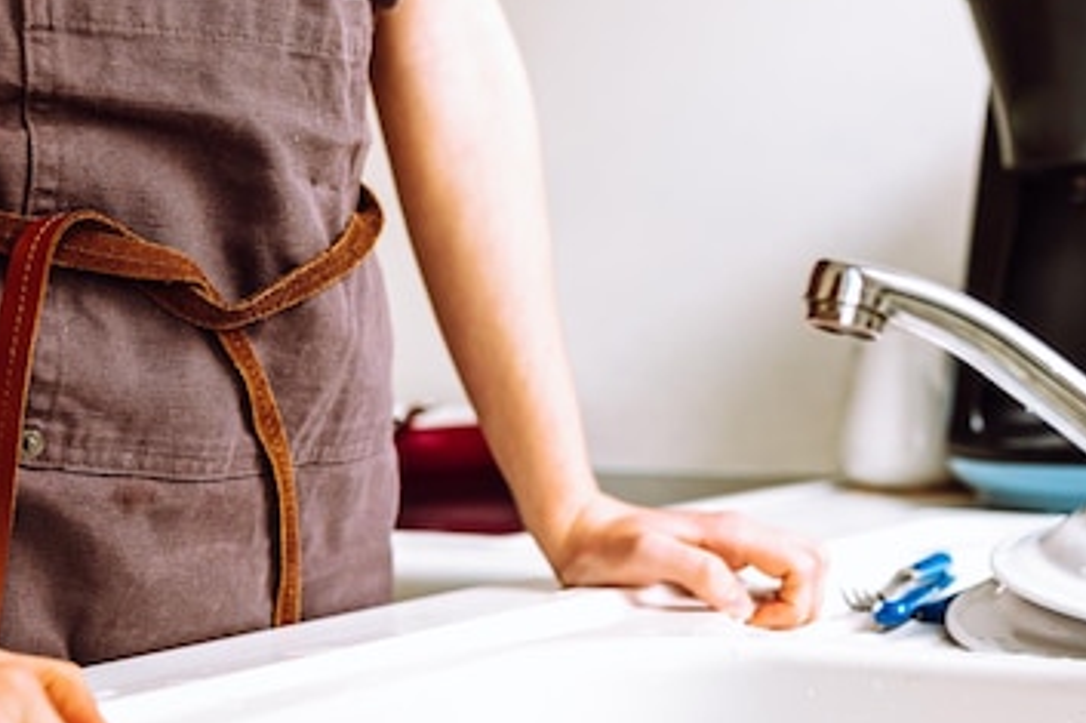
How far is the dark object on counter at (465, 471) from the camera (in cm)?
145.4
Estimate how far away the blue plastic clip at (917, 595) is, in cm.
87.5
